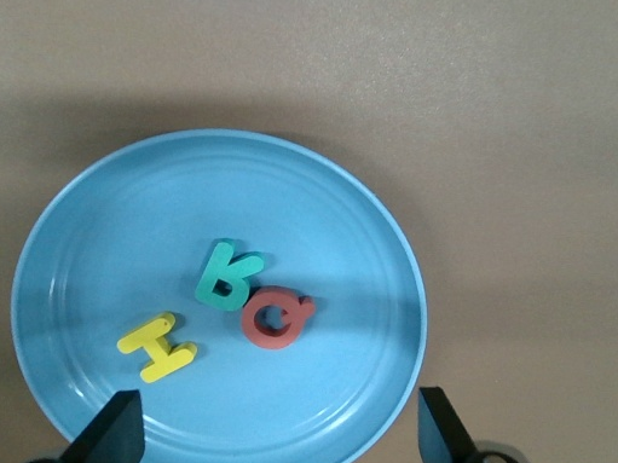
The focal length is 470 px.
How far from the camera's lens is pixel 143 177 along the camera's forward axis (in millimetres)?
216

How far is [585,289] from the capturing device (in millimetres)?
251

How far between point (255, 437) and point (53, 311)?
0.412 feet

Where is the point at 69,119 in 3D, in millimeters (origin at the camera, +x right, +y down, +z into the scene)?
(-112, -53, 218)

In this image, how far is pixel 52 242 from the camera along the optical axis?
21.4 cm

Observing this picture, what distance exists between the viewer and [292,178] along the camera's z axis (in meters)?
0.220

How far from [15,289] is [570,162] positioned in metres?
0.272

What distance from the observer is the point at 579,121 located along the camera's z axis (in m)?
0.225

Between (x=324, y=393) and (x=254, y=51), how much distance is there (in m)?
0.179

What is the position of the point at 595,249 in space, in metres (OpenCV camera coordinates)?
(0.152, 0.010, 0.245)

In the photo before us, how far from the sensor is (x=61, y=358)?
0.236 metres

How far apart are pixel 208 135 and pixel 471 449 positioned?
151 mm

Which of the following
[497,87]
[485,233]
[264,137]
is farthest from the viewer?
[485,233]

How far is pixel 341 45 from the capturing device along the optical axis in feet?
0.697

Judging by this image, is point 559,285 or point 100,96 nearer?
point 100,96

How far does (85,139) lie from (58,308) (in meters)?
0.084

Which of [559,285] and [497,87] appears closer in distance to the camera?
[497,87]

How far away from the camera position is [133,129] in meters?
0.220

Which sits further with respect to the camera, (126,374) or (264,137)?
(126,374)

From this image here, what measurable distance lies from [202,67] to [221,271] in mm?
96

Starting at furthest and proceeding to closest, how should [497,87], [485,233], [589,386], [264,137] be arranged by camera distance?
[589,386] > [485,233] > [497,87] > [264,137]

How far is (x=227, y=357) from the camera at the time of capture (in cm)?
25.1

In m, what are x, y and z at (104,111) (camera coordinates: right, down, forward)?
(-0.095, -0.056, 0.217)
